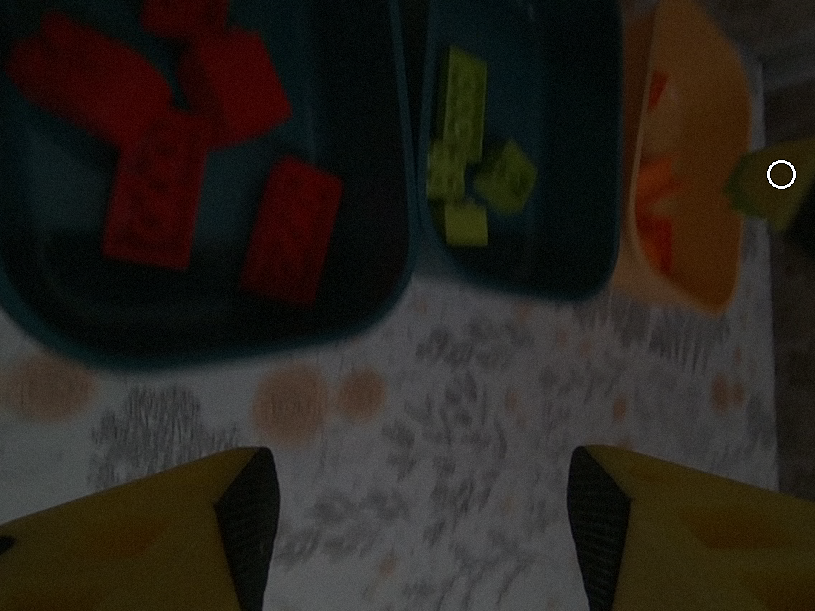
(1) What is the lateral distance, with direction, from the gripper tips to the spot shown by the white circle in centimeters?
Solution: 12.7 cm right
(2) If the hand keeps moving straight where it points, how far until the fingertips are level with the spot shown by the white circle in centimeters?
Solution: about 12.0 cm
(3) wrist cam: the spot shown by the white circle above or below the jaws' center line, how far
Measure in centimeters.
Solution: 1.7 cm up
